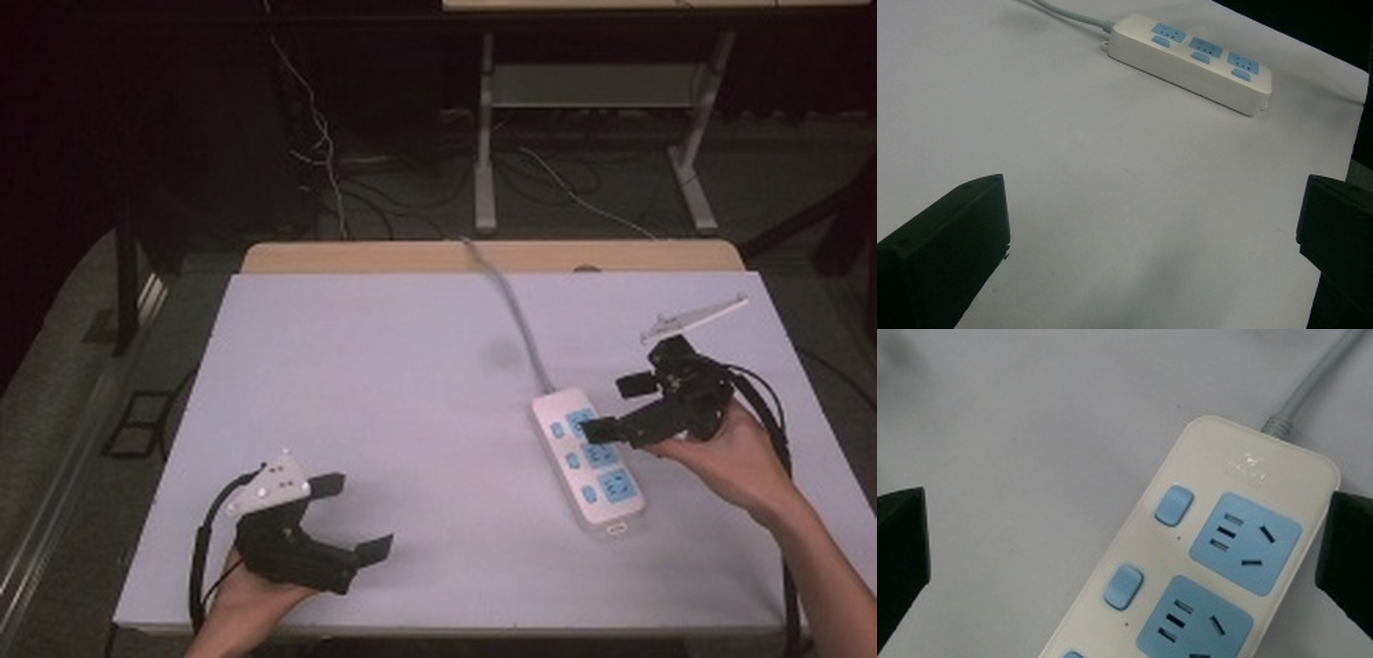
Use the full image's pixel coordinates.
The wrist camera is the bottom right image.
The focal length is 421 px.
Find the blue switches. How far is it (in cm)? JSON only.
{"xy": [1173, 504], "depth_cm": 18.5}
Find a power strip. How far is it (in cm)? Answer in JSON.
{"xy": [1192, 587], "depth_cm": 16.9}
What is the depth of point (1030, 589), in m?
0.222
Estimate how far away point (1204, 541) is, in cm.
17.5
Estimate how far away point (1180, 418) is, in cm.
23.8
